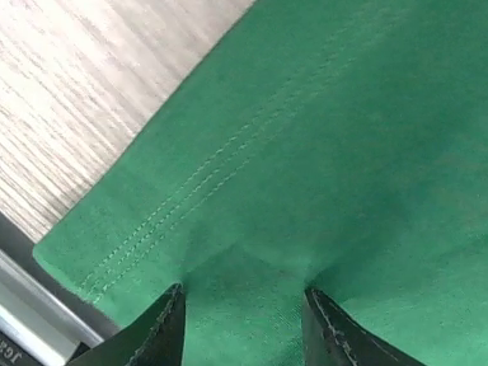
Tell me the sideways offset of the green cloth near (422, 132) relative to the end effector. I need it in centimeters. Right 4.2 cm
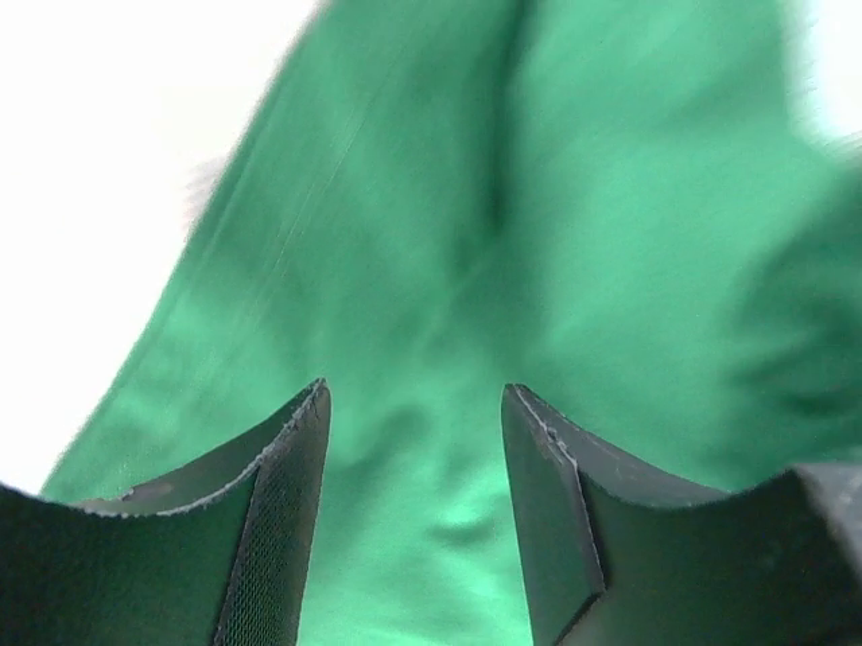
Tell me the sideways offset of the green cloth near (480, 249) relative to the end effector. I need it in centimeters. Right 1.9 cm
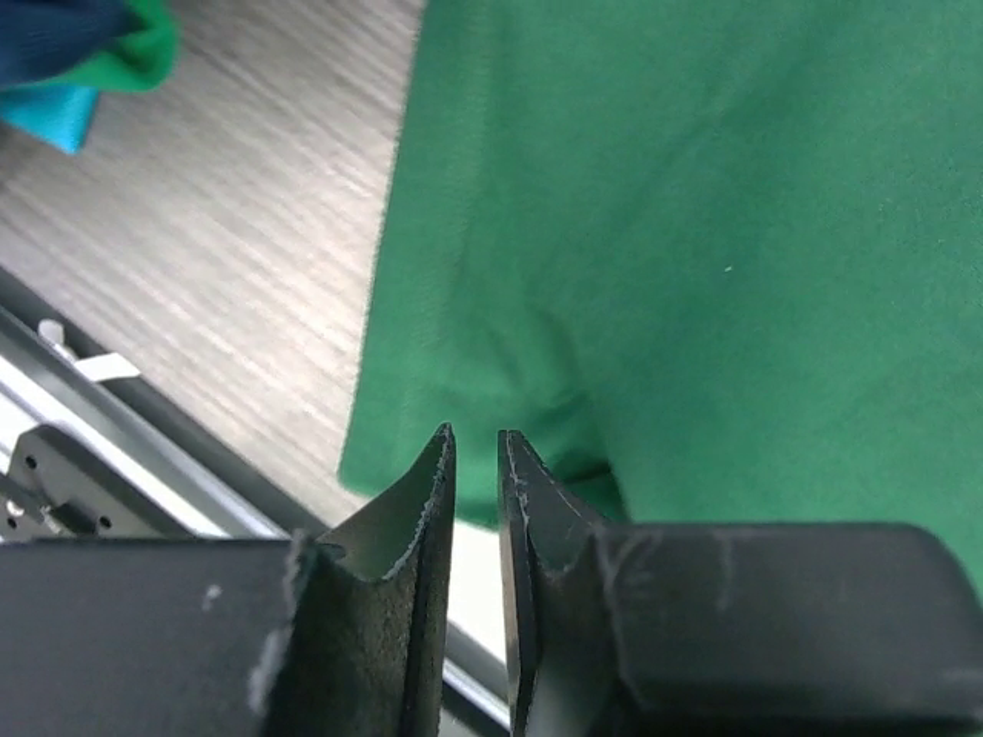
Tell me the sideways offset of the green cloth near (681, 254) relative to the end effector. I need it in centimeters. Right 5.2 cm
